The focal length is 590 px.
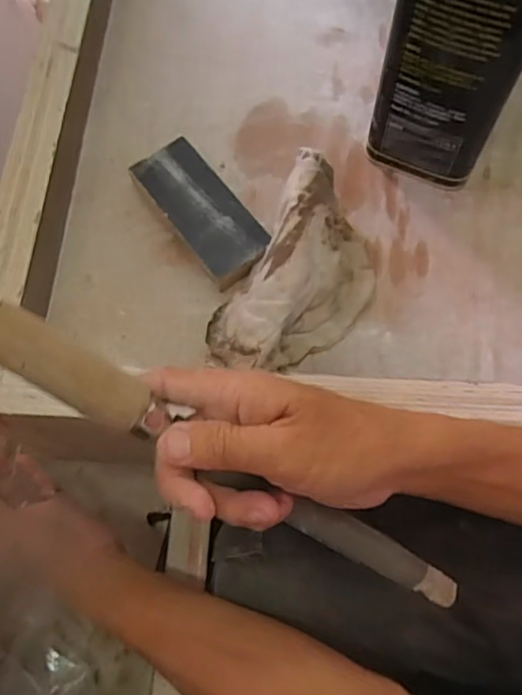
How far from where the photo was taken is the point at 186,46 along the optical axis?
512mm

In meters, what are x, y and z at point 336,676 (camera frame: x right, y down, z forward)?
(0.043, 0.185, 0.339)

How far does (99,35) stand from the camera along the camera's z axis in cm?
51.8

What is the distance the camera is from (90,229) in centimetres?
46.9

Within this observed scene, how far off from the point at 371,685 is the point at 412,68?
370mm

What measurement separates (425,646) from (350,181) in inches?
13.58

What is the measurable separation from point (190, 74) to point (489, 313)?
0.321 meters

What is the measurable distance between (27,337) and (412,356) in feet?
0.861

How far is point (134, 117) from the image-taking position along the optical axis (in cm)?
50.2

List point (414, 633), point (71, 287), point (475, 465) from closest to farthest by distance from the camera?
1. point (475, 465)
2. point (414, 633)
3. point (71, 287)

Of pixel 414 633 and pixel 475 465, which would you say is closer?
pixel 475 465

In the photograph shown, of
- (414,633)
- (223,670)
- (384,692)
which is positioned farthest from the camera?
(414,633)

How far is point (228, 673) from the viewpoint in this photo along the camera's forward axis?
36.2cm

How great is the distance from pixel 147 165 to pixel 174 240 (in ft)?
0.213

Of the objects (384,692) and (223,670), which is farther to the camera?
(223,670)

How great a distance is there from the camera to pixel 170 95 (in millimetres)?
498

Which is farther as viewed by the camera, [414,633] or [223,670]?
[414,633]

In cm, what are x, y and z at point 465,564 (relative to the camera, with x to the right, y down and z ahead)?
(13.4, 14.1, 38.8)

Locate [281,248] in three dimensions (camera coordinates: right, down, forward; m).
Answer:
(0.013, -0.066, 0.385)

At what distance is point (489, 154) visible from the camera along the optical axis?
461mm

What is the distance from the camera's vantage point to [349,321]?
16.54 inches

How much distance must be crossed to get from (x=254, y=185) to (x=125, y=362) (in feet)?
0.577

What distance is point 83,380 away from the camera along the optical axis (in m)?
0.270
